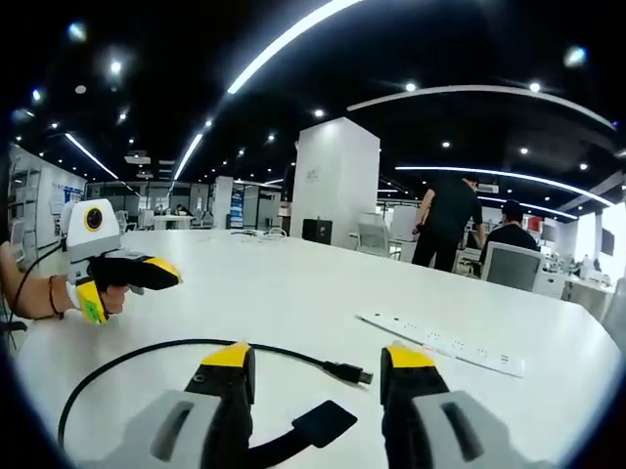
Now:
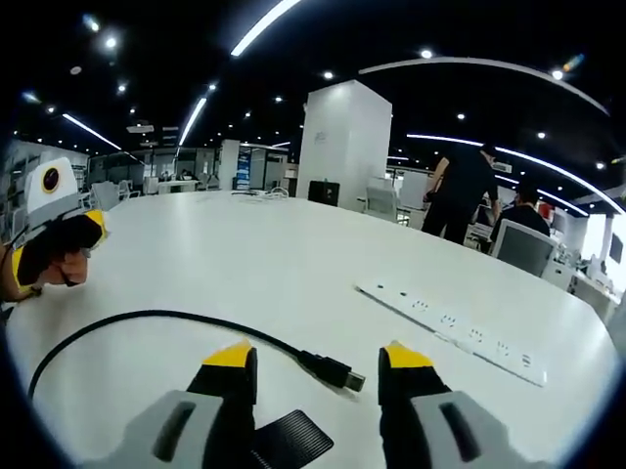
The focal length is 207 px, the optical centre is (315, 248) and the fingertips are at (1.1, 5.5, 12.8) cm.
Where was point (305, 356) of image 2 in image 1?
[327, 364]
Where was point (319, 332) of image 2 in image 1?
[324, 350]
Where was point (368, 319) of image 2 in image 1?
[368, 338]
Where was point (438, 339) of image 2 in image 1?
[426, 349]
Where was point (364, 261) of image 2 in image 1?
[362, 294]
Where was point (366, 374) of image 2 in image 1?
[373, 371]
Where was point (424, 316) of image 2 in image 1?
[414, 333]
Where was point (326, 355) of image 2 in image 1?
[343, 362]
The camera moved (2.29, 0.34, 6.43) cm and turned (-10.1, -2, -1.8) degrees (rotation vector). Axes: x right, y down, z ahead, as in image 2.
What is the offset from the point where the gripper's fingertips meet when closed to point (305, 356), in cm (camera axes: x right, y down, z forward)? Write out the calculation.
Match in image 1: (327, 364)
Lens distortion: too large to triangulate
Depth by eye: about 14.2 cm
Right of the camera: about -0.7 cm
Down from the camera: about 8.2 cm
From the fingertips = (right, down, depth) - fingertips = (-0.7, 8.2, 14.2) - (1.1, 5.5, 12.8) = (-1.8, 2.7, 1.4) cm
If I closed now, would that point be between the fingertips? no
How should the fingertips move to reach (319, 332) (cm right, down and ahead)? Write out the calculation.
Match in image 1: (324, 350)
Lens distortion: too large to triangulate
Depth by eye: about 18.0 cm
Right of the camera: about 0.4 cm
Down from the camera: about 7.8 cm
From the fingertips = (right, down, depth) - fingertips = (0.4, 7.8, 18.0) - (1.1, 5.5, 12.8) = (-0.7, 2.3, 5.2) cm
If I closed now, would that point be between the fingertips? no
